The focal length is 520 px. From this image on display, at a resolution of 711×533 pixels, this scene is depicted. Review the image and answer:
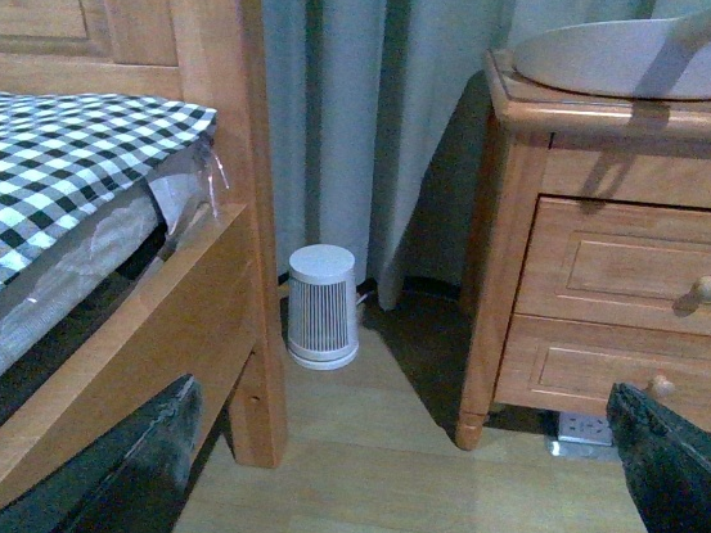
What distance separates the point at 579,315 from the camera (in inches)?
22.66

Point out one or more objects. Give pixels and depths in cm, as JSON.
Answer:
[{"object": "wooden bed", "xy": [103, 297], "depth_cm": 32.7}]

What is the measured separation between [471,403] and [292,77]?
0.567m

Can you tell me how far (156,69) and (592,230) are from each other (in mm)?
447

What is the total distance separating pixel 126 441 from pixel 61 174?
27.2cm

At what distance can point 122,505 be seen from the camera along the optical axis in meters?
0.071

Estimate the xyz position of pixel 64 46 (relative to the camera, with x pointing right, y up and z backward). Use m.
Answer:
(-0.259, 0.196, -0.463)

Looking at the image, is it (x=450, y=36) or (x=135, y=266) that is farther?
(x=450, y=36)

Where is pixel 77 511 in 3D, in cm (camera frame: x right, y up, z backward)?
(-3.7, -3.2, -6.6)

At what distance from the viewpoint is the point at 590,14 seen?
28.73 inches

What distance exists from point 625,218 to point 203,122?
0.412 m

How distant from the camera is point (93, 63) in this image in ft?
1.522

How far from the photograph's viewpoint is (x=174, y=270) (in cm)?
37.7

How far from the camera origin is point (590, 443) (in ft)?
2.487

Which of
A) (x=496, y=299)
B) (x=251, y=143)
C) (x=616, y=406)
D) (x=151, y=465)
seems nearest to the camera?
(x=151, y=465)

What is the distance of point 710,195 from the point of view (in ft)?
1.632

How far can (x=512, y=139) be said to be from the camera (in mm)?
498

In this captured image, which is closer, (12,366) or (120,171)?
(12,366)
